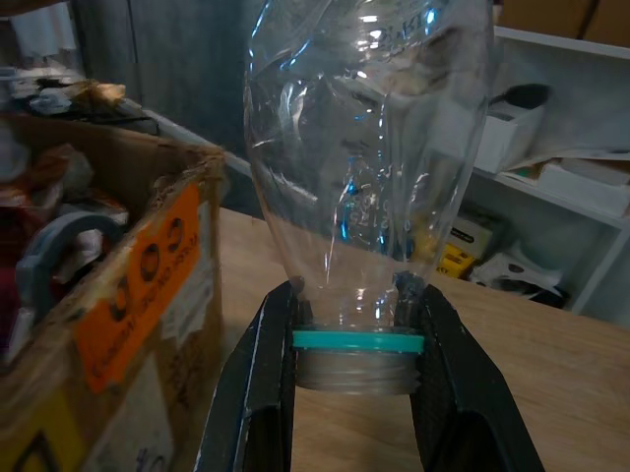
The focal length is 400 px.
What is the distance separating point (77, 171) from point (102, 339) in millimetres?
160

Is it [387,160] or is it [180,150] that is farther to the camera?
[180,150]

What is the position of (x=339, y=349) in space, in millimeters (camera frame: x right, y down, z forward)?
(5, 24, 82)

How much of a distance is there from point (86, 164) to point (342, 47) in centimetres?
24.4

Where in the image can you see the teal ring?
[360, 340]

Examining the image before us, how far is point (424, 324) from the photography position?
8.4cm

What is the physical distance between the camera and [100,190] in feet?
0.942

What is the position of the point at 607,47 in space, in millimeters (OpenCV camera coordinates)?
(579, -365, 787)

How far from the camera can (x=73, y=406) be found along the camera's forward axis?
14.0 cm

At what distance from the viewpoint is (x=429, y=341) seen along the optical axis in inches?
3.16

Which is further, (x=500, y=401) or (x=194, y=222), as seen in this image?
(x=194, y=222)

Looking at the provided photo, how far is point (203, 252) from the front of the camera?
25.0 cm

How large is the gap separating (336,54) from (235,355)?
2.78 inches

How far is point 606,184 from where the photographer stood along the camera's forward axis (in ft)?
3.236

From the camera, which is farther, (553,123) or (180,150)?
(553,123)

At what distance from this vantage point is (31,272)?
0.180m

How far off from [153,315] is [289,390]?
5.52 inches

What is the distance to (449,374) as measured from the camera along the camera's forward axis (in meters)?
0.070
